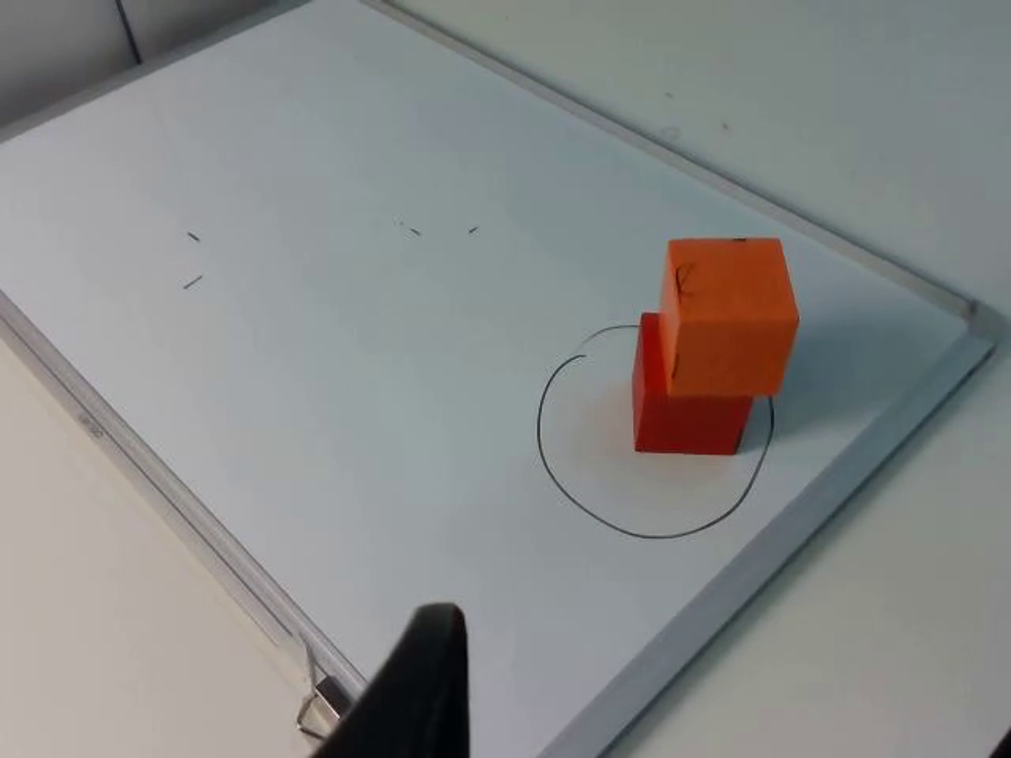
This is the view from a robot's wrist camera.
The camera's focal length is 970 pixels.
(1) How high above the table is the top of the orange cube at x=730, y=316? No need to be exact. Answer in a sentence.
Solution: Measured up from the table, the highest point of the orange cube at x=730, y=316 is at 4 inches.
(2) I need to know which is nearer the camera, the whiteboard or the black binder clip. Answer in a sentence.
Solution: Between the whiteboard and the black binder clip, the one that comes first in depth is the black binder clip.
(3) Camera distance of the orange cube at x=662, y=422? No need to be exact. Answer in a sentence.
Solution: In camera coordinates, the orange cube at x=662, y=422 has a depth of 18 inches.
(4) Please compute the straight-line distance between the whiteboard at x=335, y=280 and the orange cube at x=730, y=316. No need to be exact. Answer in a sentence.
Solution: The segment joining the whiteboard at x=335, y=280 and the orange cube at x=730, y=316 has a length of 10 inches.
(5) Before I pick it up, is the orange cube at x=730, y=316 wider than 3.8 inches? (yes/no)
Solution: no
